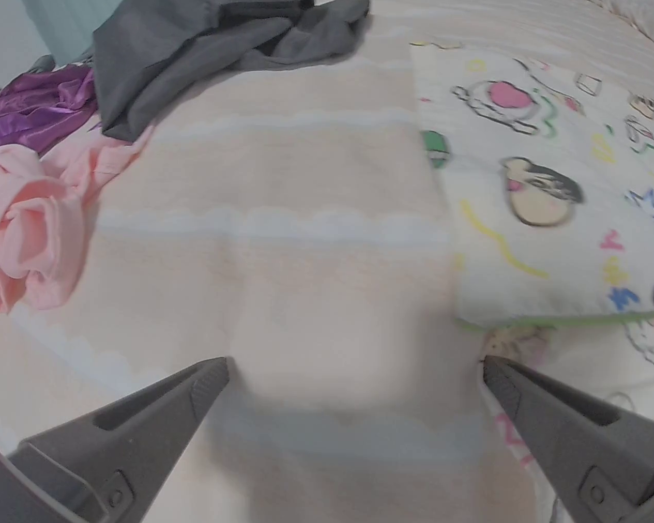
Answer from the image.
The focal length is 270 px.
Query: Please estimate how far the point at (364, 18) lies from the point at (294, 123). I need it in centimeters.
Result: Approximately 19.2 centimeters.
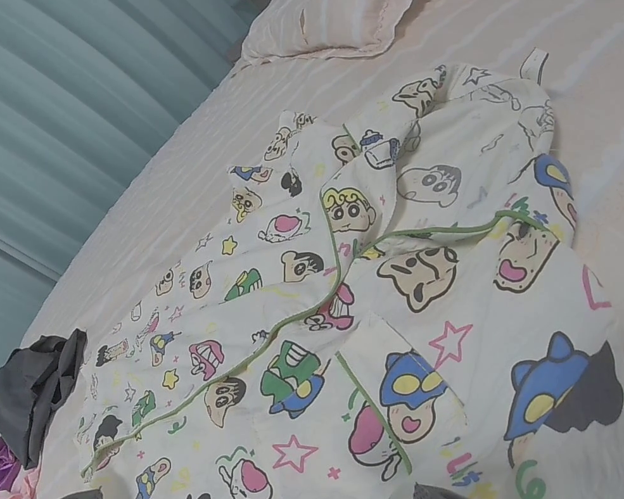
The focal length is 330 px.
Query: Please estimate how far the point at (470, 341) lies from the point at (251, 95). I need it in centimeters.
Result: Approximately 75.1 centimeters.
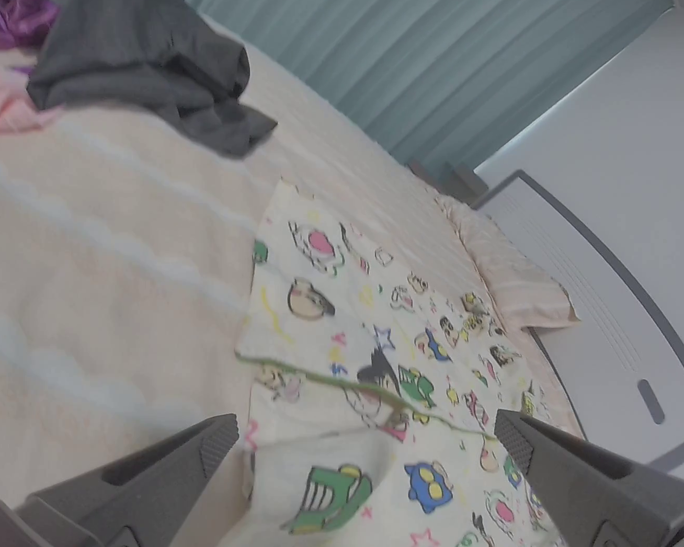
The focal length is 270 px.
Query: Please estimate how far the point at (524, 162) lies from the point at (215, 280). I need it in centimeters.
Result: Approximately 171.0 centimeters.
